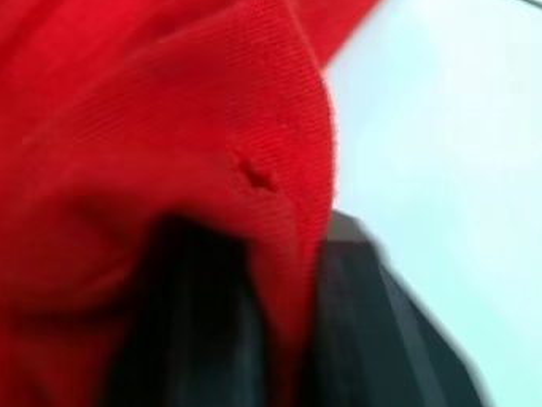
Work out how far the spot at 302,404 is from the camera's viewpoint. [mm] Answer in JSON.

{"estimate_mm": 68}

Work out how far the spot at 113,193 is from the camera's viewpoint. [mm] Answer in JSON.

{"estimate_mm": 69}

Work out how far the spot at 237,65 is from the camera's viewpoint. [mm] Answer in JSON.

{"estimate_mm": 75}

